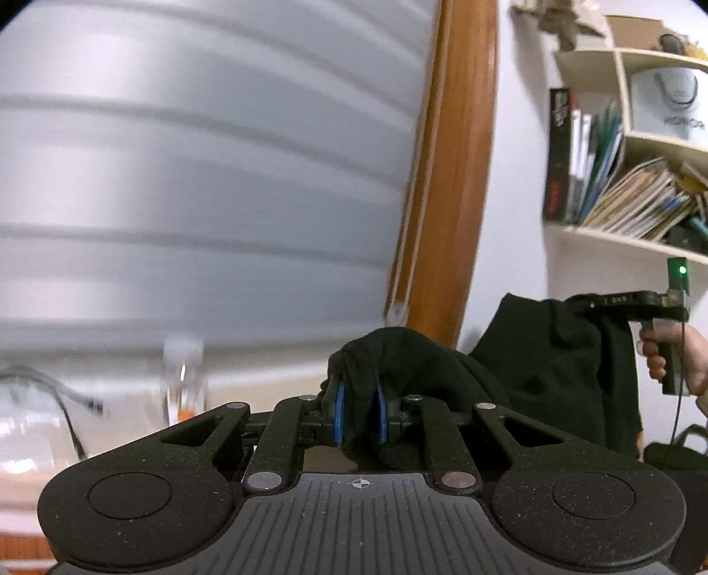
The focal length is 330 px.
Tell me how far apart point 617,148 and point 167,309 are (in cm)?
97.0

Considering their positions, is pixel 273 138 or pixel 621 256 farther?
pixel 621 256

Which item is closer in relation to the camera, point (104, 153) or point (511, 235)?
point (104, 153)

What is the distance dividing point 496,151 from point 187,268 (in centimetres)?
52.7

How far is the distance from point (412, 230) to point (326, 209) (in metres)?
0.148

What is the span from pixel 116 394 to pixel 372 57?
53.6 cm

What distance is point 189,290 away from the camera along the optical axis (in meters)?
0.306

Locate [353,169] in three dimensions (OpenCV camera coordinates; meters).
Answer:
(-0.014, -0.171, 0.410)

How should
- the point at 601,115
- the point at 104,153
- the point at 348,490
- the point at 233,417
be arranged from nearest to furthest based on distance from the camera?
the point at 348,490, the point at 233,417, the point at 104,153, the point at 601,115

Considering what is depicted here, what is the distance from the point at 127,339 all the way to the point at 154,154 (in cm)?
18.2

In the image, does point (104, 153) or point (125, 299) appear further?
point (125, 299)

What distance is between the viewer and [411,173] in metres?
0.480

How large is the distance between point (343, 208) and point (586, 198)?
651mm

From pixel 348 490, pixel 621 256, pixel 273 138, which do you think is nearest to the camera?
pixel 348 490

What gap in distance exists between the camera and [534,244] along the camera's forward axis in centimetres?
73.1

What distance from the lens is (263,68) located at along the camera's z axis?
287mm

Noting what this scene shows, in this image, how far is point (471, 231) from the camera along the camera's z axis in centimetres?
47.7

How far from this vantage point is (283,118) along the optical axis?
12.84 inches

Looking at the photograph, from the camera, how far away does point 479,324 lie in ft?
2.031

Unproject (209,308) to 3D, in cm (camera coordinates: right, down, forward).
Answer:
(-16.6, 1.1, 32.4)

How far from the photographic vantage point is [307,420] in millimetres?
90

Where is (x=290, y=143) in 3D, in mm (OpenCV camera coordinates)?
(-84, -179, 343)

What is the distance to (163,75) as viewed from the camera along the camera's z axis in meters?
0.219
